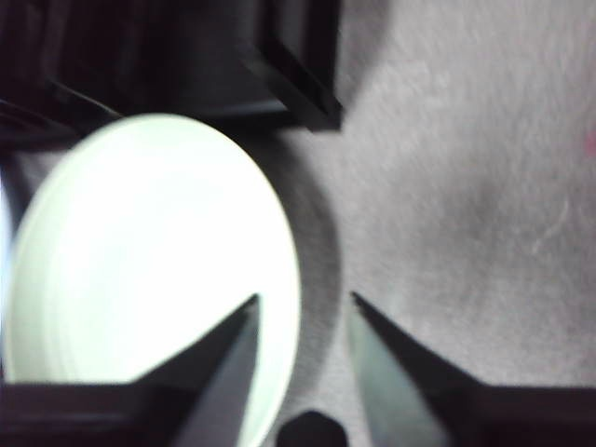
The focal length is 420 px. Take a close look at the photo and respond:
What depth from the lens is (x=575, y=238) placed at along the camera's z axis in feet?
0.529

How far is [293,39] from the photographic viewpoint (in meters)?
0.172

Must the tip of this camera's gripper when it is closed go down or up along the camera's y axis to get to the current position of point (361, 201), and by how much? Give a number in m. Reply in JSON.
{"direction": "up", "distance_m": 0.036}

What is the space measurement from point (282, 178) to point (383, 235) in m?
0.062

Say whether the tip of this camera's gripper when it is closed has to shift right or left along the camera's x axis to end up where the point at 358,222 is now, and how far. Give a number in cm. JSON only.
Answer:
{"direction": "right", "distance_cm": 2.5}

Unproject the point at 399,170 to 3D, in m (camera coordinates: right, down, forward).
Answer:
(0.044, -0.024, 0.194)

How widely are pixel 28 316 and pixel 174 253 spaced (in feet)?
0.297

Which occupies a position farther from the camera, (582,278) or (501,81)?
(501,81)

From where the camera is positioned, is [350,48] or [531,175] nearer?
[531,175]

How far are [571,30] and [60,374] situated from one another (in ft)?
1.013

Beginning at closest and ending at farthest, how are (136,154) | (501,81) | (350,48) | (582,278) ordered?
(582,278), (501,81), (350,48), (136,154)

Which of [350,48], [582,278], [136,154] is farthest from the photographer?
[136,154]

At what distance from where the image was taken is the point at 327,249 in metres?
0.204

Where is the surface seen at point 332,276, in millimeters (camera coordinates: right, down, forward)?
(13, 26, 201)

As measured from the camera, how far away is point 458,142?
0.606 feet

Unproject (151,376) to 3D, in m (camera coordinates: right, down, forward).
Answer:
(-0.030, 0.030, 0.081)

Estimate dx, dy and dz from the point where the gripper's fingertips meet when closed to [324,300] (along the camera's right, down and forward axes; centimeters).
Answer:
(0.9, 1.2, 6.7)

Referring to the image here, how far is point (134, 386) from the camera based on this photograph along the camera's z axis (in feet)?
0.191

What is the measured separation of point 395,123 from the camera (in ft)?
0.651

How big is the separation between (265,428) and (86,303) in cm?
15.1

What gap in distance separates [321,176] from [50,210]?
0.162 m

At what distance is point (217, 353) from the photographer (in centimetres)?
9.1

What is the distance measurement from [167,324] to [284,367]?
0.087 metres

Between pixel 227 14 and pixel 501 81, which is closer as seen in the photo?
pixel 501 81

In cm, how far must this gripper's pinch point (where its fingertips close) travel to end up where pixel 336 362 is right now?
7.3

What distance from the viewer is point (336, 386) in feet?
0.631

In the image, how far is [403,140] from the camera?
0.641 ft
